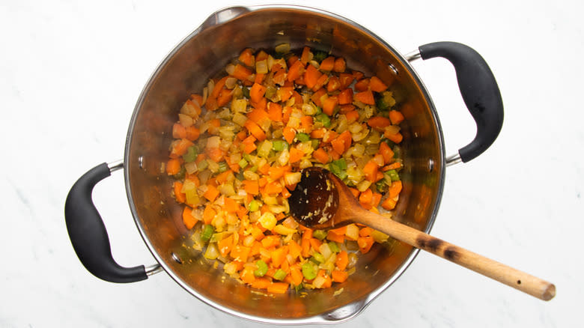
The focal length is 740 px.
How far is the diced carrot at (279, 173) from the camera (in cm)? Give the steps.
Edge pixels: (268, 172), (290, 170)
Actual size ≈ 2.1 cm
Size in the image = sqrt((290 - 268)^2 + (172 - 170)^2) = 22 px
Distance from the camera = focal length * actual size / size in the image = 740 * 2.1 / 22 = 70.6 cm
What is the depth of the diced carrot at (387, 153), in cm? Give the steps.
Edge pixels: (381, 142), (391, 163)
Actual size ≈ 2.2 cm
Size in the image = sqrt((391 - 381)^2 + (163 - 142)^2) = 23 px
Distance from the camera = focal length * actual size / size in the image = 740 * 2.2 / 23 = 70.8 cm
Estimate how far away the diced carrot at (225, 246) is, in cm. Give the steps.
Edge pixels: (227, 235), (227, 255)
Actual size ≈ 1.9 cm
Size in the image = 255 - 235 = 20 px
Distance from the camera = focal length * actual size / size in the image = 740 * 1.9 / 20 = 70.3 cm
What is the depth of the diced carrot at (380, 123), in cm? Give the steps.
Edge pixels: (367, 121), (390, 123)
Actual size ≈ 2.2 cm
Size in the image = sqrt((390 - 367)^2 + (123 - 121)^2) = 23 px
Distance from the camera = focal length * actual size / size in the image = 740 * 2.2 / 23 = 70.8 cm
